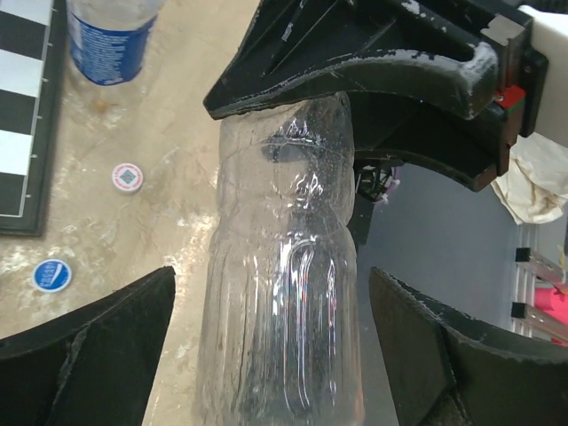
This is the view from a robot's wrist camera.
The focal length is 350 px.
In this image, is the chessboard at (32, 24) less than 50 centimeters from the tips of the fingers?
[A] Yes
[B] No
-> A
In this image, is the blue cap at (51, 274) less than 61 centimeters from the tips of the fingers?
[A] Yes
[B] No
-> A
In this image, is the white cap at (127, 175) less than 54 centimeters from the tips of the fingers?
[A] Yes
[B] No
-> A
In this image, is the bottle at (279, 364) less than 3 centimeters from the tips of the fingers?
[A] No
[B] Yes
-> A
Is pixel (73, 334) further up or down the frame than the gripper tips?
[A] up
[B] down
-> B
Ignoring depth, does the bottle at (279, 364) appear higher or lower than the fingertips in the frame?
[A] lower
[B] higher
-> A
